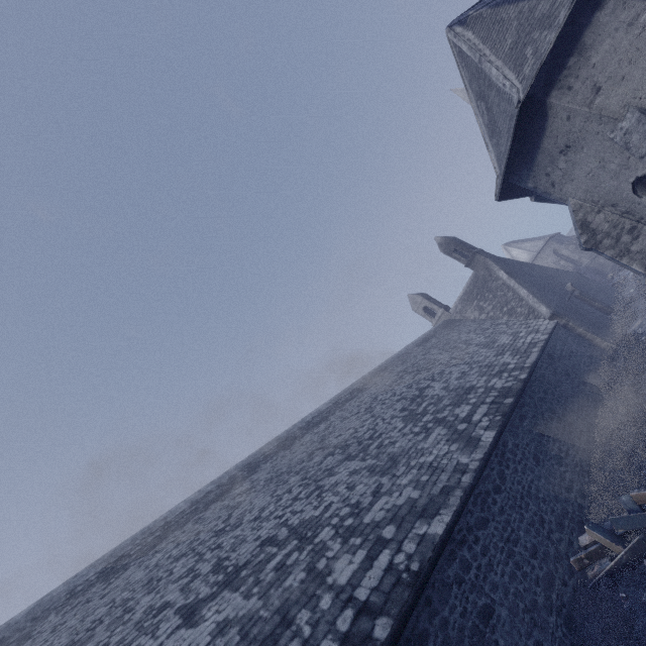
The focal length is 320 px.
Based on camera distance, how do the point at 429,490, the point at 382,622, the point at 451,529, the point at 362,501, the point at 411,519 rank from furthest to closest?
the point at 362,501
the point at 429,490
the point at 411,519
the point at 451,529
the point at 382,622

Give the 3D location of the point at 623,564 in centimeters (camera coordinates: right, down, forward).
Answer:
(530, 427, 570)

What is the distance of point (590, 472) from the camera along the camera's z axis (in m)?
9.09

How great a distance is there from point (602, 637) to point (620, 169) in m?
10.4

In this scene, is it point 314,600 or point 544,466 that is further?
point 544,466

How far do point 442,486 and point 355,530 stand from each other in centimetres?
229

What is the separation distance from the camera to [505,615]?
5.67m

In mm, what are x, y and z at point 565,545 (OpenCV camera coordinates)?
(5317, 4875, 7074)

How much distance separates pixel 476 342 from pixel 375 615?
15.7 metres

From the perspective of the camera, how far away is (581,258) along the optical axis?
39312mm

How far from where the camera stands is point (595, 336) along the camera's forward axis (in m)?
16.5

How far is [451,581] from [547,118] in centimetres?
1131

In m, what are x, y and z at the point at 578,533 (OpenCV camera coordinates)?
(5.87, 4.83, 7.41)

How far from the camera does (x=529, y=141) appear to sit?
9727 mm

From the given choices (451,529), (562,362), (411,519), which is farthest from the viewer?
(562,362)

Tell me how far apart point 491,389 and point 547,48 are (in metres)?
9.92

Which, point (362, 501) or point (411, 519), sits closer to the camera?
point (411, 519)

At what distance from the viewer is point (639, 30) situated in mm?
7109

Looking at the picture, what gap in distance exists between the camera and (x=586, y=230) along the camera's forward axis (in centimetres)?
1006

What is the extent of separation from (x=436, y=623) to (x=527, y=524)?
3.36 m

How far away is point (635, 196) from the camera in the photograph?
896 centimetres

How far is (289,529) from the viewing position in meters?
8.14

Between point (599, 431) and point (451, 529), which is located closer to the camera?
point (451, 529)
